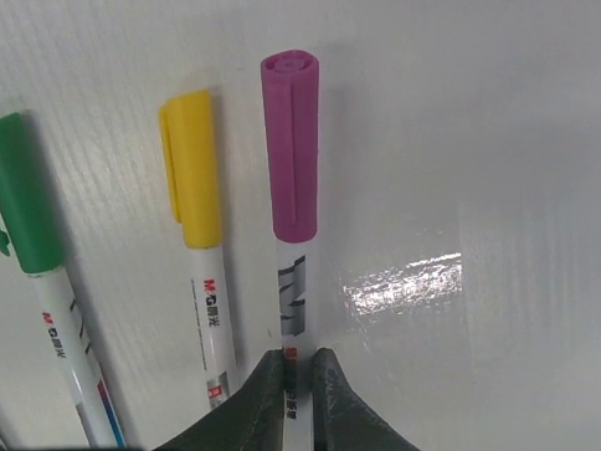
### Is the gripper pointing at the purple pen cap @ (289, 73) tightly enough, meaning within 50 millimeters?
no

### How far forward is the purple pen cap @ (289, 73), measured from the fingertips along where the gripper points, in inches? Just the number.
0.6

